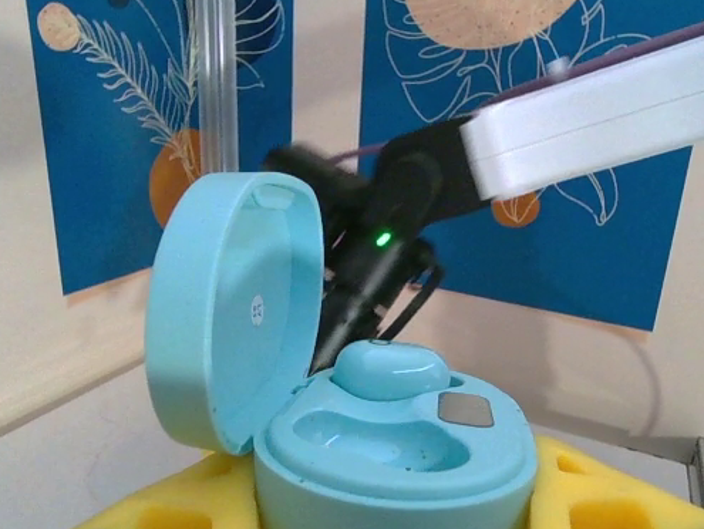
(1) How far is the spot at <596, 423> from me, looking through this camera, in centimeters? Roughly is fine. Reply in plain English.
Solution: In this image, the depth of the spot at <596, 423> is roughly 72 cm.
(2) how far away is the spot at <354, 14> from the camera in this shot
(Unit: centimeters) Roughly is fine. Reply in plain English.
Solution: Measured from the camera, the spot at <354, 14> is 75 cm away.
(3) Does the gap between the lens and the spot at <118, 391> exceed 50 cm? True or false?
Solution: True.
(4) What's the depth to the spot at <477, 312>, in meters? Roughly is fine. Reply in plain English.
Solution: The depth of the spot at <477, 312> is 0.77 m.
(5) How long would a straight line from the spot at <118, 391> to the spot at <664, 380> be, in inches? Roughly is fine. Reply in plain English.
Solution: The distance separating the spot at <118, 391> and the spot at <664, 380> is roughly 27 in.
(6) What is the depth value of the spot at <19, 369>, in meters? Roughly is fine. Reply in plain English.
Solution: The spot at <19, 369> is at a depth of 0.67 m.
